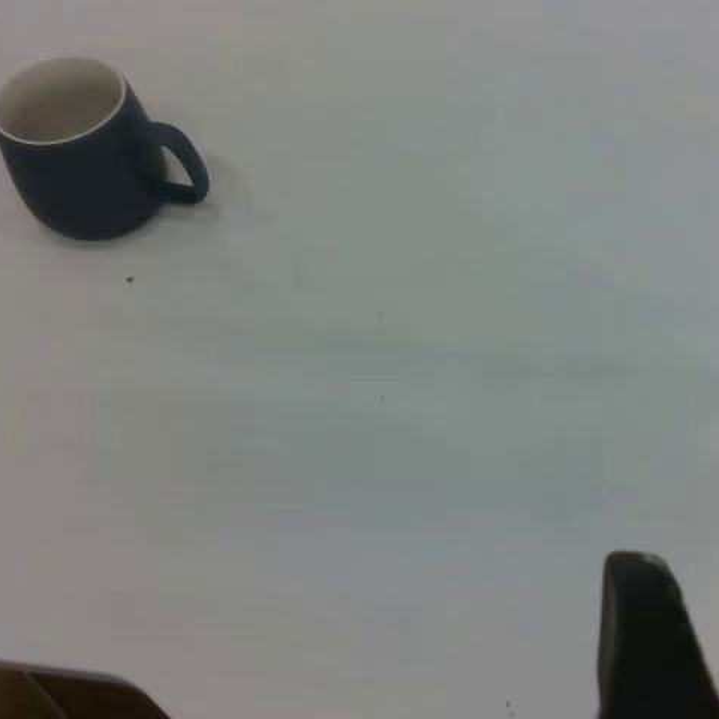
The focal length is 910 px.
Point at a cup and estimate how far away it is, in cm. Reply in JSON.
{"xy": [78, 141], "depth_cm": 53.6}
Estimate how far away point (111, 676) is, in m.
0.45
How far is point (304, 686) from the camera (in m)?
0.45
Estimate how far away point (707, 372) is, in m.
0.55
